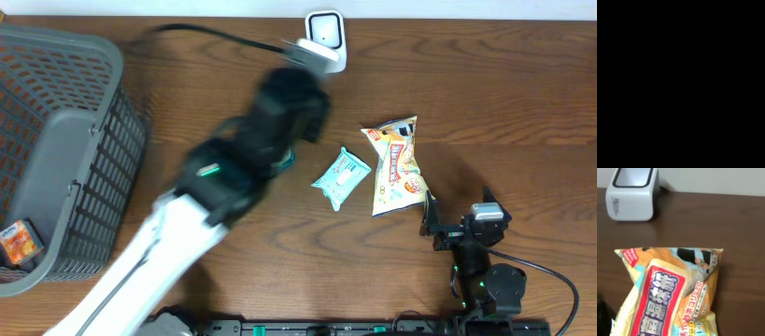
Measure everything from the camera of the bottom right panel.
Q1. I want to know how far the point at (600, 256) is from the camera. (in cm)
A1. approximately 41.6 cm

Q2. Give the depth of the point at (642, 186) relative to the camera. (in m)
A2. approximately 0.478 m

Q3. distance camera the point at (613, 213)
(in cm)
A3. approximately 49.4 cm

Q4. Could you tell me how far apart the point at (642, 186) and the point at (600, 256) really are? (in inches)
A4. approximately 6.0 in

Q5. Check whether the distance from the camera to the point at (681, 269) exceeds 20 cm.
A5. yes

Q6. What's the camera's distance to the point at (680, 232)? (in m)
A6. approximately 0.457 m

